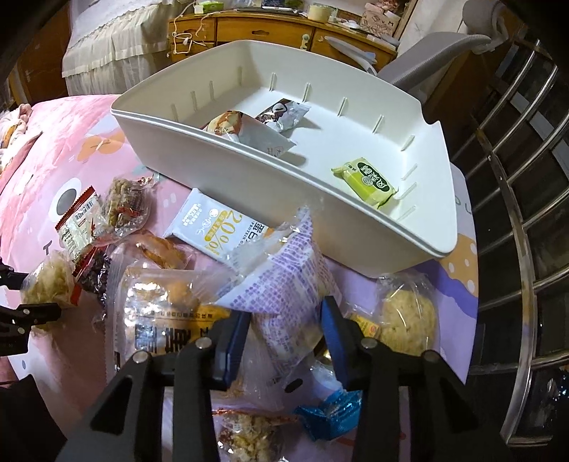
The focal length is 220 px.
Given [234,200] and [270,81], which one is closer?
[234,200]

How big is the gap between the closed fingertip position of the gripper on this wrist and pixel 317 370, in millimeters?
69

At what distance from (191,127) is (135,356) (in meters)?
0.129

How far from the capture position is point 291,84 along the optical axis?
0.271m

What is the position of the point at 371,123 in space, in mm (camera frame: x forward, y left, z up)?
(272, -128, 181)

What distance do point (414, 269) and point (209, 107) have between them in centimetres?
33.3

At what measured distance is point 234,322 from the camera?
0.091m

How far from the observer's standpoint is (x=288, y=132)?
0.250 metres

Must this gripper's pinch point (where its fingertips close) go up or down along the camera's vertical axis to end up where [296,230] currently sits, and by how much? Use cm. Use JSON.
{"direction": "up", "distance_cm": 4.4}

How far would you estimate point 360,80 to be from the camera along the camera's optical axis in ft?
0.727

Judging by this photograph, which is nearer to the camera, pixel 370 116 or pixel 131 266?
pixel 131 266

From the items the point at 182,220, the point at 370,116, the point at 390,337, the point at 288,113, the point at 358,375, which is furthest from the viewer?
the point at 370,116

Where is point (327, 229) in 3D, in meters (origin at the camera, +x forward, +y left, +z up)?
(0.145, -0.028, 0.011)

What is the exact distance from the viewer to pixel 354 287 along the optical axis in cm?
18.2

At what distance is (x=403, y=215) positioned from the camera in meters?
0.205

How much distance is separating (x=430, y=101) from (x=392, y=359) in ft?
2.603

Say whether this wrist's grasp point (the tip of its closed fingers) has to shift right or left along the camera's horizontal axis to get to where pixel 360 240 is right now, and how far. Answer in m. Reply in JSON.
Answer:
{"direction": "right", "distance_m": 0.048}

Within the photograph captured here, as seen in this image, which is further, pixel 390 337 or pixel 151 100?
pixel 151 100

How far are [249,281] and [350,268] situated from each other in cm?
11.2

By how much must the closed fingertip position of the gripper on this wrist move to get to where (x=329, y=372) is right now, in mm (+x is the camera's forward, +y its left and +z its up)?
(20, -34, -65)

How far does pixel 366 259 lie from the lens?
0.512 feet

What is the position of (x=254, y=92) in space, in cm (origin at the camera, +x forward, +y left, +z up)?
(28.3, 4.8, 24.2)

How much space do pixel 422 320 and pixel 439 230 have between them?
7.5cm

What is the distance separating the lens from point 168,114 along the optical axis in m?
0.203

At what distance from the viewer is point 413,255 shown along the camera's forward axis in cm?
12.0

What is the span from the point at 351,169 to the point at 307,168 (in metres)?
0.049

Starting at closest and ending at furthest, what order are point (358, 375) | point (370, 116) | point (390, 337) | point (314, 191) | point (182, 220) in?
point (358, 375) < point (314, 191) < point (390, 337) < point (182, 220) < point (370, 116)
